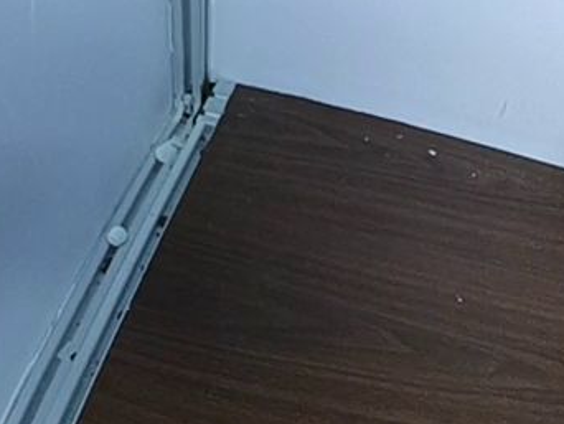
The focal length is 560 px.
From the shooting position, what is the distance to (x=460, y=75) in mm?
496

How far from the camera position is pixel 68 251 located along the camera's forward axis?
0.410m

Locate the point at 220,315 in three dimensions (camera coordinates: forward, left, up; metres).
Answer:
(0.384, 0.043, -0.073)

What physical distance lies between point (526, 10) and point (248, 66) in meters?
0.277

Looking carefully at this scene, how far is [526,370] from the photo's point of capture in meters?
0.375

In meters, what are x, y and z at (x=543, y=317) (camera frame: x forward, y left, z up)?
(0.406, -0.208, -0.085)

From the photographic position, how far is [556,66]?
46.2cm

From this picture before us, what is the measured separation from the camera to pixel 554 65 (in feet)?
1.511

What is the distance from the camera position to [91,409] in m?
0.329

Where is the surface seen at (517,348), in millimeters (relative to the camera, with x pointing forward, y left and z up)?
(387, -178, -104)

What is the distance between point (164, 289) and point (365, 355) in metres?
0.150

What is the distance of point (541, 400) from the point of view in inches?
14.19

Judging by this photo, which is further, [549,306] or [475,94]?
[475,94]

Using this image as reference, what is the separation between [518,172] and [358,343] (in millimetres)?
254

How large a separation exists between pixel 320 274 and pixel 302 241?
0.106 ft

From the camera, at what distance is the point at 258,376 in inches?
14.07

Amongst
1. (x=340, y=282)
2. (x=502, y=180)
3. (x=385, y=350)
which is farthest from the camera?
(x=502, y=180)

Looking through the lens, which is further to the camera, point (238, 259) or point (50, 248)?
point (238, 259)

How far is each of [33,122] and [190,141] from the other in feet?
0.667

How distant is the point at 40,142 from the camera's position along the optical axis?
0.331 metres

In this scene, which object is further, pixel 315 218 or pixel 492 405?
pixel 315 218

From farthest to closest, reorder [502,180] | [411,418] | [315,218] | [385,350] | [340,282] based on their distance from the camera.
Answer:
[502,180], [315,218], [340,282], [385,350], [411,418]

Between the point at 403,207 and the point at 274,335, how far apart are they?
165 millimetres
